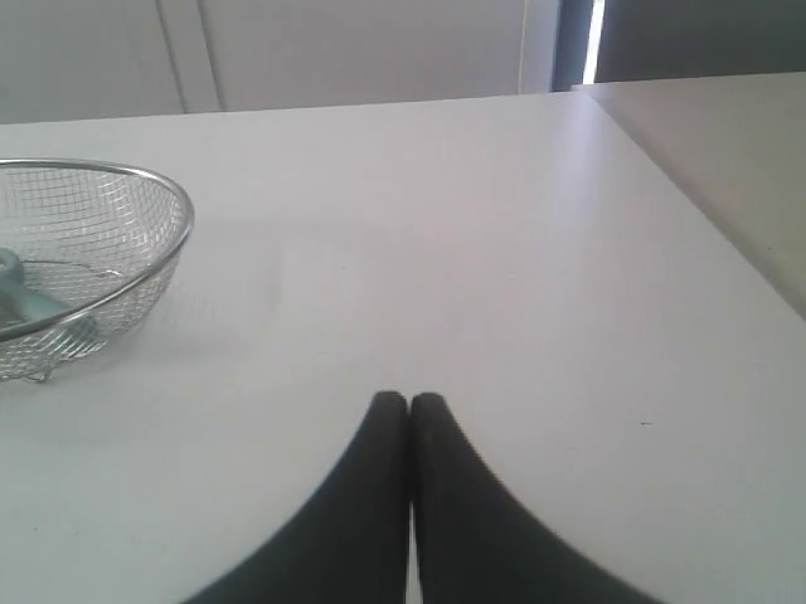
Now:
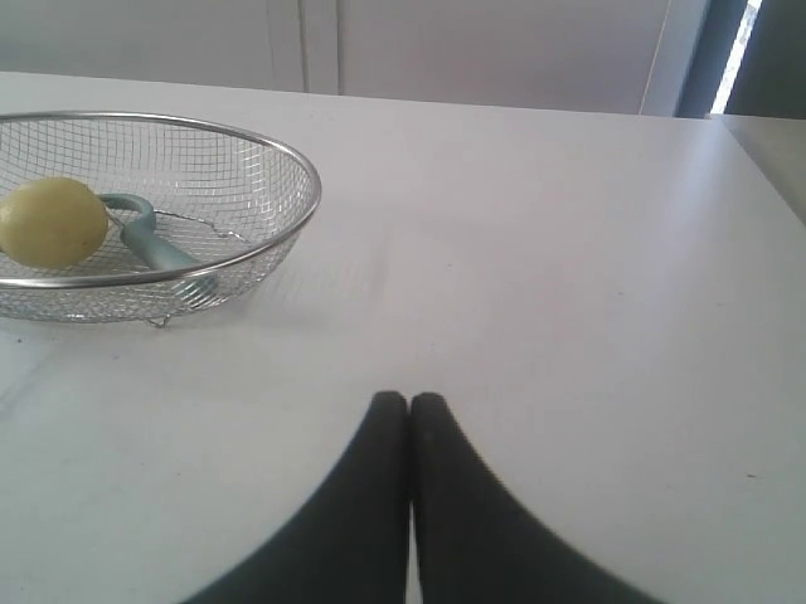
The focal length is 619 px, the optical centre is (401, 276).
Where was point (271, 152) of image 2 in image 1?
[138, 181]
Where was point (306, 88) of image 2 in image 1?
[184, 107]
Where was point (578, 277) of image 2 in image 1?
[467, 260]
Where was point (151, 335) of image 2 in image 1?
[31, 392]
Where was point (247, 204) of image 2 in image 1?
[122, 238]
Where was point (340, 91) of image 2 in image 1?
[221, 105]
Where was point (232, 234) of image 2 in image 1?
[110, 272]
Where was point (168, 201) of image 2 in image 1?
[36, 248]
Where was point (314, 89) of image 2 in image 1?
[193, 108]
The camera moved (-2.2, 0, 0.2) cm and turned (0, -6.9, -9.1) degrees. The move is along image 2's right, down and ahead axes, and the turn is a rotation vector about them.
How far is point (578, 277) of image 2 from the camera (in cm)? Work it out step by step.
Match in image 1: (467, 260)
Lens distortion: small
Without the rotation = (467, 260) rotated by (0, 6.9, 9.1) degrees = (545, 277)
Disparity in x = 545 - 578 = -33 px
Pixels from centre = 545 - 401 = 144 px
Depth = (focal length * move right - pixels from centre * move ahead) / disparity = (619 * (-2.2) - 144 * 0.2) / (-33) = (-1361.8 - 28.8) / (-33) = -1390.6 / (-33) = 42.1 cm
